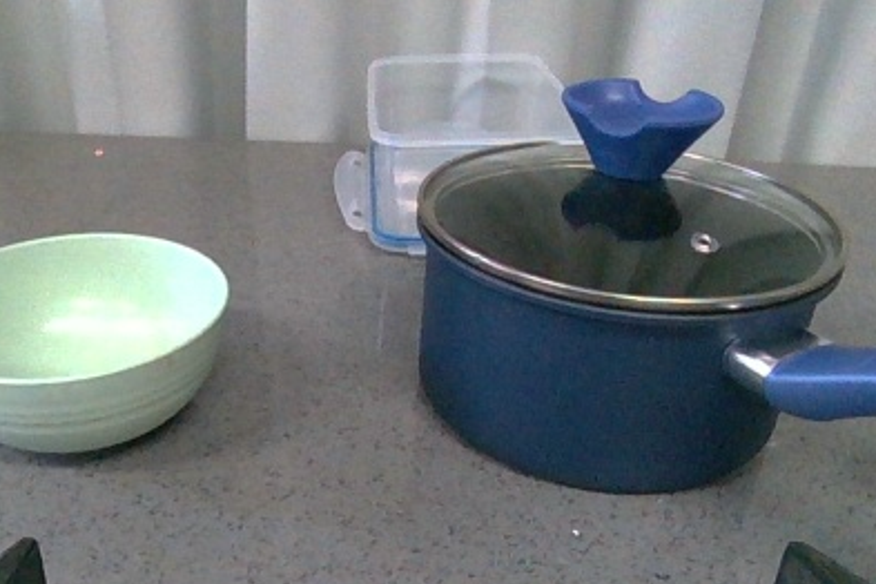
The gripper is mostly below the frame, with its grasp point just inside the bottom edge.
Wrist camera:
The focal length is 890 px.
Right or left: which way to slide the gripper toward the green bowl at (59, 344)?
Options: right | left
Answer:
left
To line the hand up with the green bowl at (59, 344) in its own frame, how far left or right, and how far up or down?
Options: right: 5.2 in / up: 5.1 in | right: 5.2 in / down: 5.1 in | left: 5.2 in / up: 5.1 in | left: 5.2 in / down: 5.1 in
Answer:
left: 5.2 in / down: 5.1 in
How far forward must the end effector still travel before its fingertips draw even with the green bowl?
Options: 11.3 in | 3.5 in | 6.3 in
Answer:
11.3 in
